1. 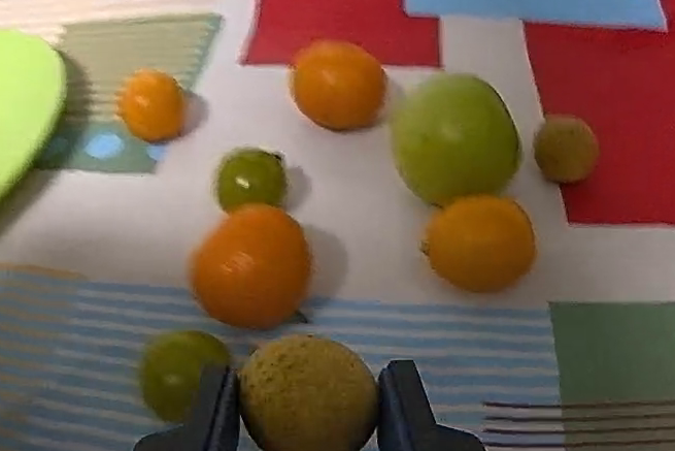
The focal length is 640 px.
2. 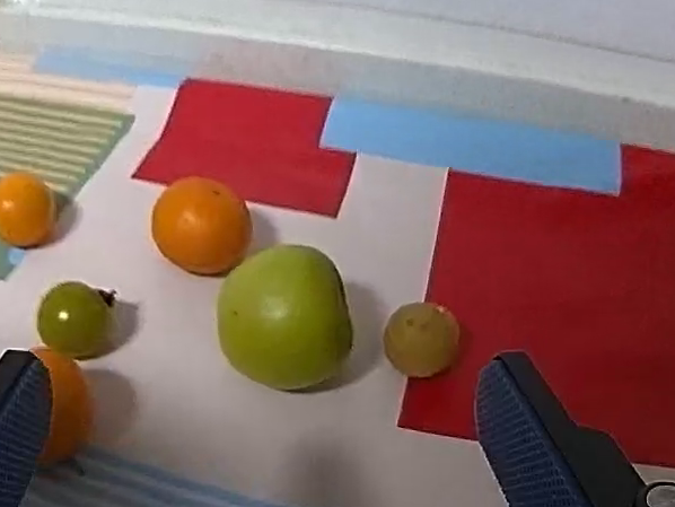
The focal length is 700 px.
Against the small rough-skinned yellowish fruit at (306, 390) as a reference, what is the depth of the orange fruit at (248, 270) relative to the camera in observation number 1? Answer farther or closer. Farther
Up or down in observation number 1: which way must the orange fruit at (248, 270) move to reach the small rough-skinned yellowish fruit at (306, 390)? Down
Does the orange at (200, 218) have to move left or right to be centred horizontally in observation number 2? Right
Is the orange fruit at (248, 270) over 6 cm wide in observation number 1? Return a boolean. False
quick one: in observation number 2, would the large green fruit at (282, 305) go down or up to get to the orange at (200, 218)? Up
